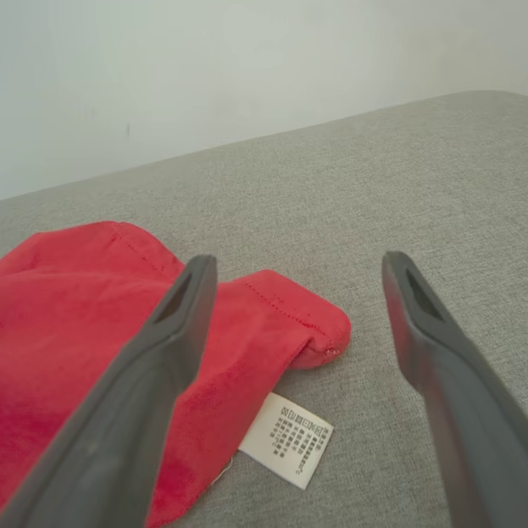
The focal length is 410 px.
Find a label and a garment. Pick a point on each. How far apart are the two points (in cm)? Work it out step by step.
Label: at (286, 437), depth ~ 17.1 cm
Garment: at (50, 341), depth ~ 18.9 cm
Gap across the image ~ 11.7 cm
Depth gap = 18.9 - 17.1 = 1.8 cm
Straight-line distance = sqrt(gap across the image**2 + depth gap**2) = sqrt(11.7**2 + 1.8**2) = 11.8 cm
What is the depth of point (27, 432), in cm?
17.3
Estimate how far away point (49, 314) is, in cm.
19.9
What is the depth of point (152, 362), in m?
0.076
